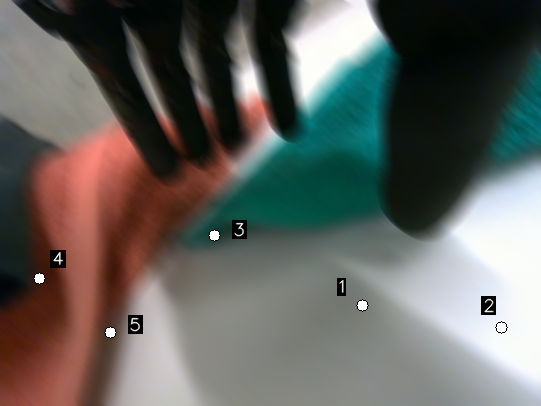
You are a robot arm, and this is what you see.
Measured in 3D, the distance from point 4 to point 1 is 5 inches.
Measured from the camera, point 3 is 7 inches away.
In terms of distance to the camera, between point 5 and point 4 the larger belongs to point 5.
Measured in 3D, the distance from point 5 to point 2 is 6 inches.
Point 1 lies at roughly 4 inches from the camera.
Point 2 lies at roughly 3 inches from the camera.
